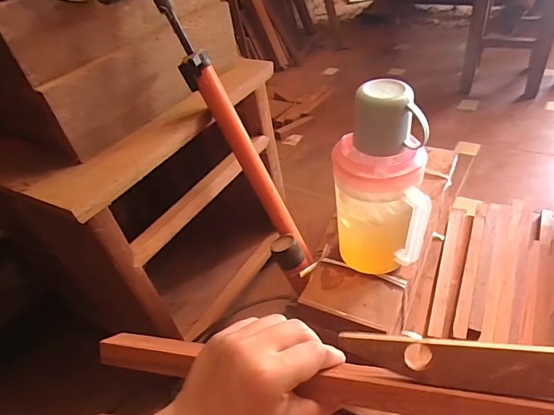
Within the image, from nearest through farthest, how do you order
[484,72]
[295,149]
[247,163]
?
[247,163] → [295,149] → [484,72]

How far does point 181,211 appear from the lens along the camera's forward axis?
729 millimetres

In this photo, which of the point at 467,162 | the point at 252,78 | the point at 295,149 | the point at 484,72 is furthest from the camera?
the point at 484,72

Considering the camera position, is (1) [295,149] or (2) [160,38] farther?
(1) [295,149]

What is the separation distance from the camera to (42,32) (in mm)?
555

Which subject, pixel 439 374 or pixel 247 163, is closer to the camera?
pixel 439 374

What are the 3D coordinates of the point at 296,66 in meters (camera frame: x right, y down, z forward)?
(0.111, -0.715, 2.165)

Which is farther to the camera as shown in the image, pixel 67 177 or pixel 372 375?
pixel 67 177

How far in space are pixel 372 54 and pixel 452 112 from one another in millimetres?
698

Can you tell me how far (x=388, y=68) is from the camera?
6.666 ft

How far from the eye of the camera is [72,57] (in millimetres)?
591

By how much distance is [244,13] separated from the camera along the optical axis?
6.574 ft

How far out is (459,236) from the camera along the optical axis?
3.217 feet

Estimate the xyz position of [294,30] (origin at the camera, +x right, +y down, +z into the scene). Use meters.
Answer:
(0.102, -0.920, 2.233)

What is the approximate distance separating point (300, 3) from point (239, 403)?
2.469 m

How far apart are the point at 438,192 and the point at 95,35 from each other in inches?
26.21

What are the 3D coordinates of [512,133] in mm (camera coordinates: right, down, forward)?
(842, -260, 1423)

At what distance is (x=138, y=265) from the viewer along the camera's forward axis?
645mm

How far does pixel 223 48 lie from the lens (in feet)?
2.572

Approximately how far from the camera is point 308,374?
26.0 cm

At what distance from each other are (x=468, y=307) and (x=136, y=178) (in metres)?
0.681

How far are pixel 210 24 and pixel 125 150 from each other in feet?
0.938

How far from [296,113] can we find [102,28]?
3.622ft
